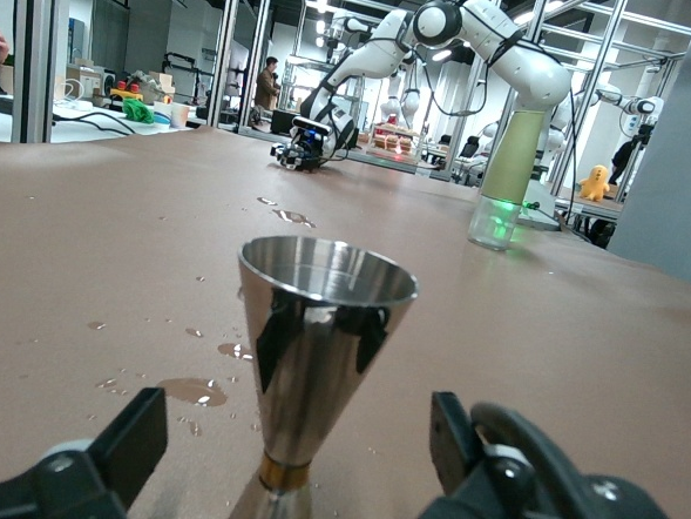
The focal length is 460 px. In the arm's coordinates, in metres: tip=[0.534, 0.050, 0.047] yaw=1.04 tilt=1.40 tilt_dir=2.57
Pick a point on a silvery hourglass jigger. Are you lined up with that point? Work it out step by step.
Silvery hourglass jigger: at (324, 327)
Spot straight below the gripper: below the picture
Error right in the picture: about -0.002 m
Error up in the picture: about -0.051 m (as if seen from straight overhead; perspective puts the point's pixel above the landing spot)
Picture right, in the arm's axes = (cos(yaw), sin(yaw)) = (cos(1.04), sin(1.04)) = (0.506, 0.862)
Picture up, in the arm's axes = (-sin(yaw), cos(yaw)) = (-0.862, 0.506)
Move = error right * picture right + error up * picture up = -0.002 * (0.506, 0.862) + (-0.051) * (-0.862, 0.506) = (0.043, -0.028) m
New position = tip + move = (0.534, 0.050) + (0.043, -0.028) = (0.577, 0.022) m
Distance to move = sqrt(0.043^2 + (-0.028)^2) = 0.051 m
Lined up (within 0.02 m)? 0.051 >= 0.02, so no
